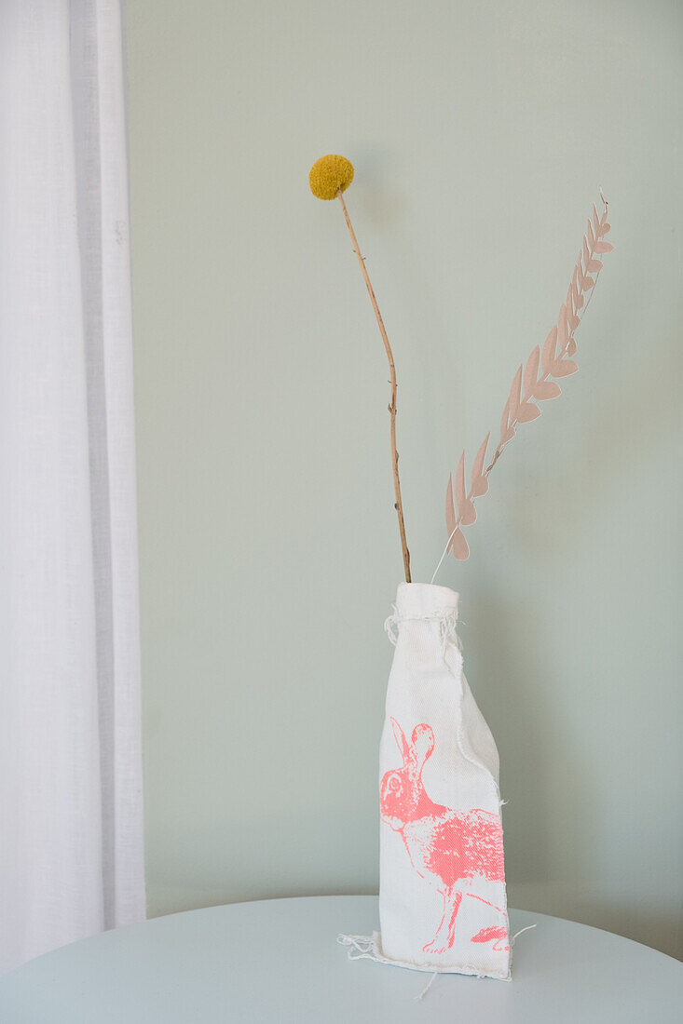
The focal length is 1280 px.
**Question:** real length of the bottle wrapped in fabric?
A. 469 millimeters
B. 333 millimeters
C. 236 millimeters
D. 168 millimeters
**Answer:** C

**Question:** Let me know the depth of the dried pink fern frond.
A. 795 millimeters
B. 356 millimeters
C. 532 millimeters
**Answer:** A

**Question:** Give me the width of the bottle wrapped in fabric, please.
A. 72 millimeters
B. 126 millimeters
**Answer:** A

